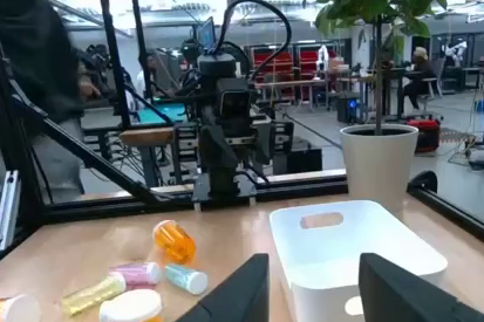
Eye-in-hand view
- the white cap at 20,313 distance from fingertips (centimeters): 41.2
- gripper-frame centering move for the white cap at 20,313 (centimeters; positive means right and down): [-28.5, 18.7]
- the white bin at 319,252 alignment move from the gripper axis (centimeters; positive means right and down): [3.3, 17.9]
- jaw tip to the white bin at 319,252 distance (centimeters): 39.9
